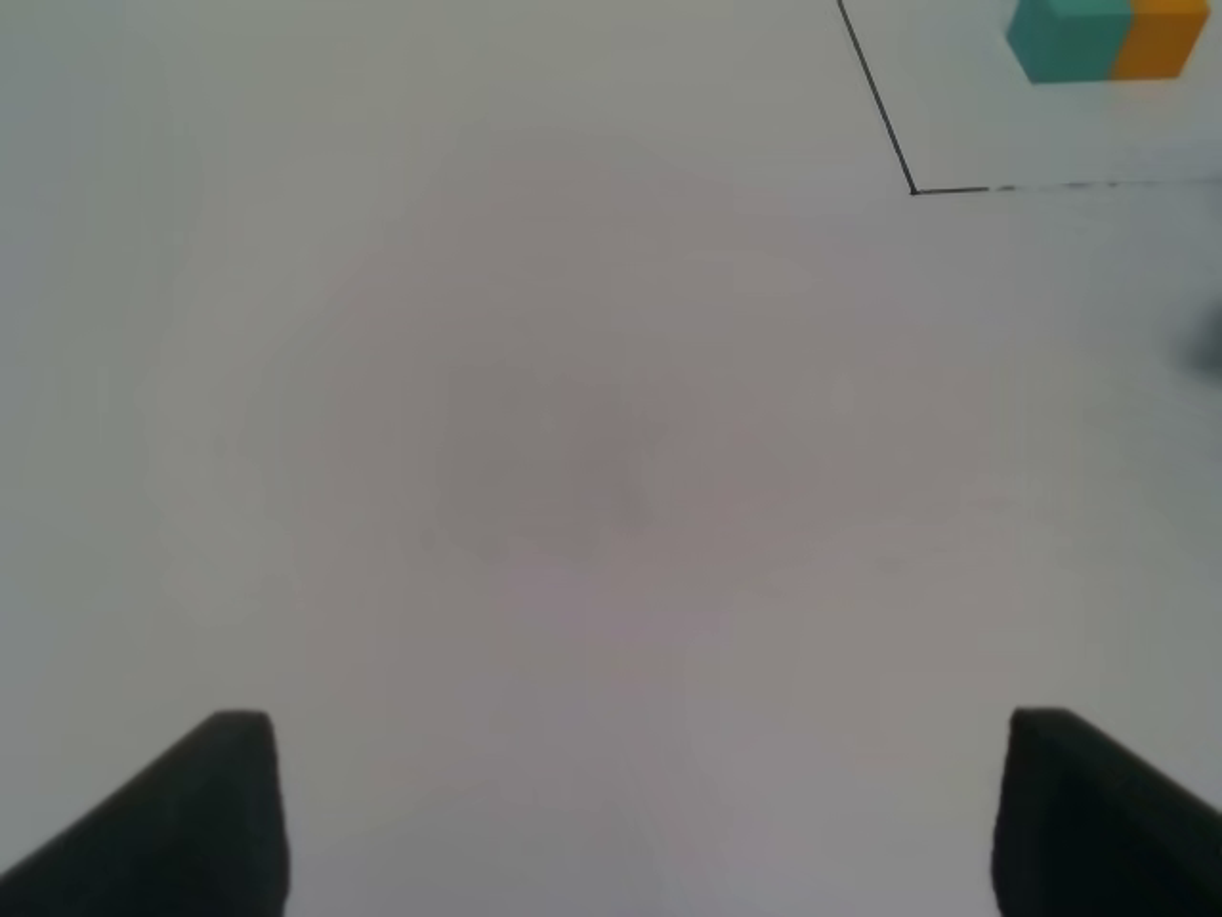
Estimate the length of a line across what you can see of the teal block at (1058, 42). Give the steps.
Real size ≈ 5.1 cm
Edges: (1011, 42), (1123, 42)
Apparent size = 1123 - 1011 = 112 px
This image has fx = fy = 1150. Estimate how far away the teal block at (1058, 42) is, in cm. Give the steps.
Depth = focal length * real size / apparent size = 1150 * 5.1 / 112 = 52.4 cm
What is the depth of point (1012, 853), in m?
0.113
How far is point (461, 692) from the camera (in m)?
0.359
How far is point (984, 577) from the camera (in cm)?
39.2
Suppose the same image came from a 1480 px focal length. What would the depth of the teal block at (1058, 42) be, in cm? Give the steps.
Depth = focal length * real size / apparent size = 1480 * 5.1 / 112 = 67.4 cm
